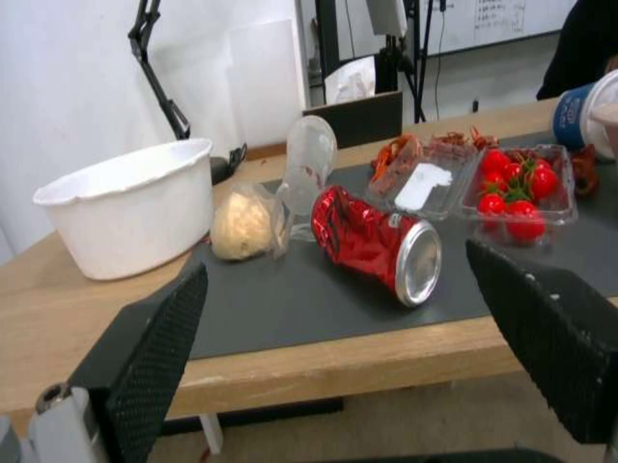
Physically, the can near <396, 248> is about 0.138 meters in length.
The camera is separated from the container near <127, 213> by 0.377 meters.
From the lens, the can near <396, 248> is about 0.255 meters away.
In the real scene, the can near <396, 248> and the container near <127, 213> are separated by 0.316 meters, point to point.
